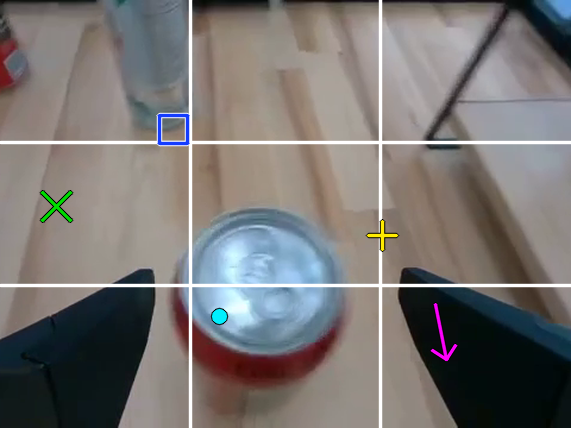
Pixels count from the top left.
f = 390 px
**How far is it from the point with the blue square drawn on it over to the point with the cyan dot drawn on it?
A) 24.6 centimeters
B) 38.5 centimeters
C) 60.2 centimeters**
A

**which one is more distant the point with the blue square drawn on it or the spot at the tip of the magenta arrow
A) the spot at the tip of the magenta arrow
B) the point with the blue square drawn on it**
B

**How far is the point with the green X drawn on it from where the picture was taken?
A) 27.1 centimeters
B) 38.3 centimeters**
A

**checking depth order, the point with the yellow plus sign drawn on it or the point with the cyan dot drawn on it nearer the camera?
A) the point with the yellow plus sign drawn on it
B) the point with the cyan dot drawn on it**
B

